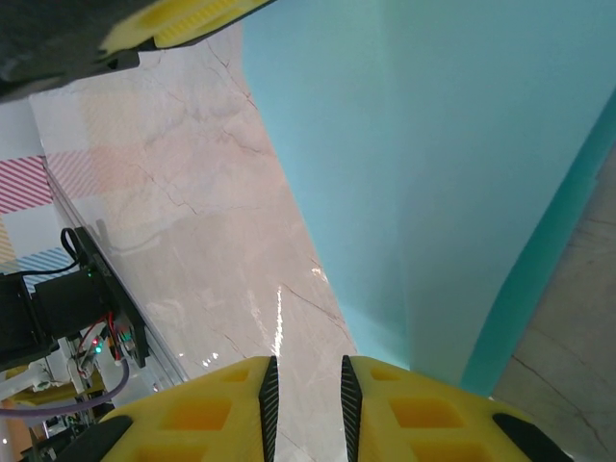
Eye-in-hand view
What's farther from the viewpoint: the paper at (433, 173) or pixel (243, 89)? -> Pixel (243, 89), I'd say.
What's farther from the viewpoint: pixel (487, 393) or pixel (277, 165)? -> Pixel (277, 165), I'd say.
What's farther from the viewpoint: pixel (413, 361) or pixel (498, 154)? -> Pixel (413, 361), I'd say.
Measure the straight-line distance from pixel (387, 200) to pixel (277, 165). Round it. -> roughly 4 centimetres
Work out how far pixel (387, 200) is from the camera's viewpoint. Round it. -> Close to 9 centimetres.
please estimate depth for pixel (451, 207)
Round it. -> It's 8 centimetres away.
